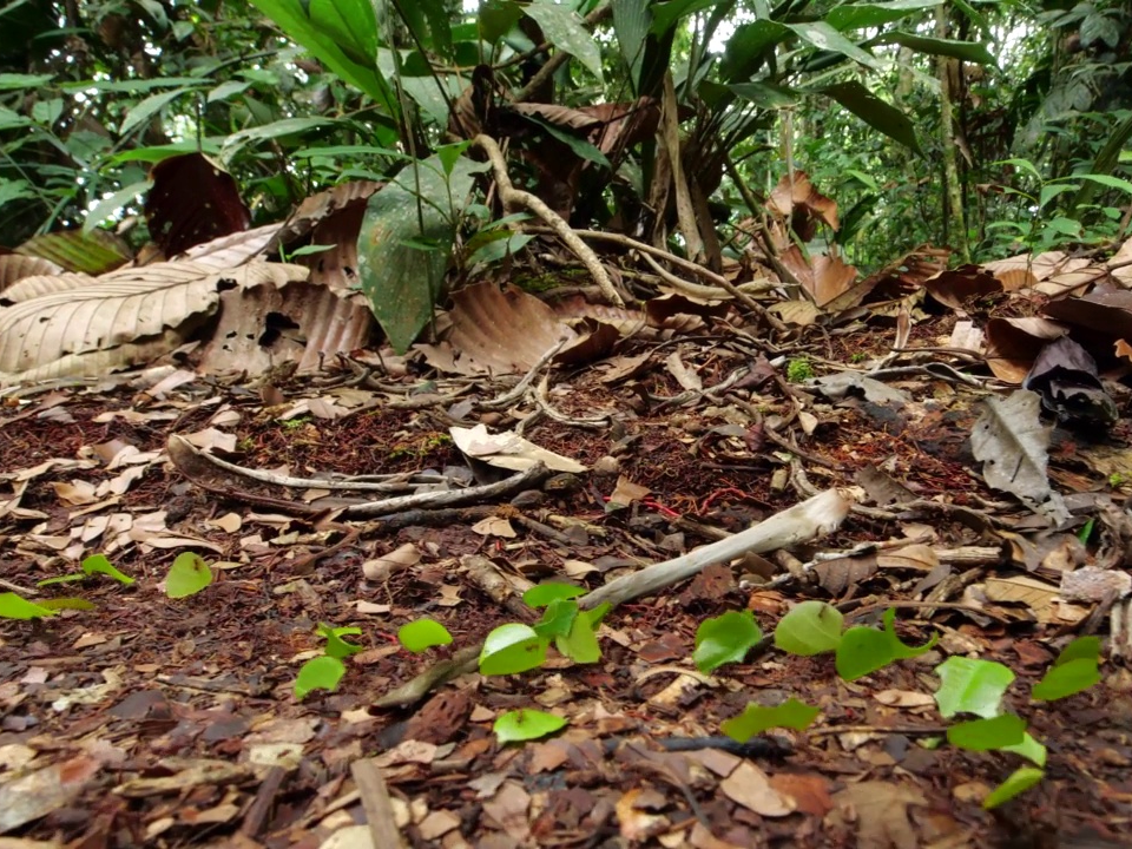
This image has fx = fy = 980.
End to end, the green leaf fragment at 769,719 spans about 22 millimeters.
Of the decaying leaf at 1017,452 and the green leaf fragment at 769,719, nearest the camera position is the green leaf fragment.
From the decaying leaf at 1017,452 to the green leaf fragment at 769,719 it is 181 millimeters.
